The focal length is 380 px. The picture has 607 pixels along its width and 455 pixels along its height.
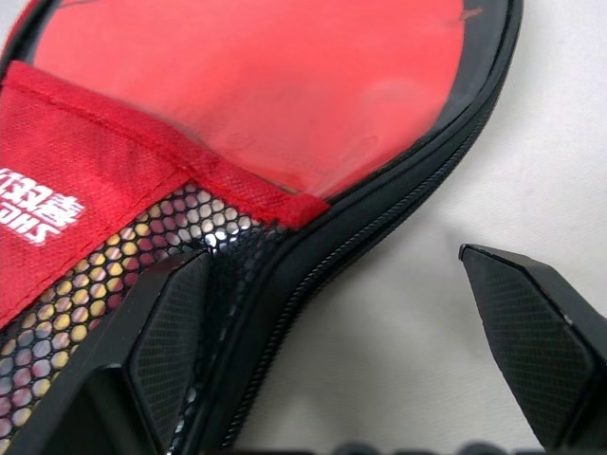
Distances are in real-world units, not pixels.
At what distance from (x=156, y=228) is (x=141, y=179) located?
15 millimetres

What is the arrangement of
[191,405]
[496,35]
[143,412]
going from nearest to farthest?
[143,412] → [191,405] → [496,35]

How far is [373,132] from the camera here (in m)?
0.109

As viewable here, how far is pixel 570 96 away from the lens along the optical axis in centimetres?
12.6

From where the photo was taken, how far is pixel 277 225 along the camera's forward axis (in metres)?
0.094

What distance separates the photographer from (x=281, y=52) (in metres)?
0.122

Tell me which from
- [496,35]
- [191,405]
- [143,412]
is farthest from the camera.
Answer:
[496,35]

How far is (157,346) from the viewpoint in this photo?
0.066 metres

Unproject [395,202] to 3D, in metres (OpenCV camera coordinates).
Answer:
(0.025, -0.007, 0.098)

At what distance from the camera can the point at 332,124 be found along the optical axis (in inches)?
4.37

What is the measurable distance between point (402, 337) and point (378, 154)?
0.053 m

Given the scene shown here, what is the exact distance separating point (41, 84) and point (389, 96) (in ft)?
0.363

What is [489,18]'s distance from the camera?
122 mm

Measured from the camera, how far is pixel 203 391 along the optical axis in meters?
0.086

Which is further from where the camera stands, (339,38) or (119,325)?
(339,38)

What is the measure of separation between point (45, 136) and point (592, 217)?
0.169 m

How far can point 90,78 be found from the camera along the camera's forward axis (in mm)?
129

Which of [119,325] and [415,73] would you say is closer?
[119,325]

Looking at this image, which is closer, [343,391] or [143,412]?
[143,412]

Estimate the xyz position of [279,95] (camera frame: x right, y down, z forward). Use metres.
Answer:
(-0.006, -0.041, 0.117)

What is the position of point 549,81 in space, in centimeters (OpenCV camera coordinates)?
(8.7, -5.0, 12.8)

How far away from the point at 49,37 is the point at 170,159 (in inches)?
3.75

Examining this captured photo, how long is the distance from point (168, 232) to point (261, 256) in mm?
27
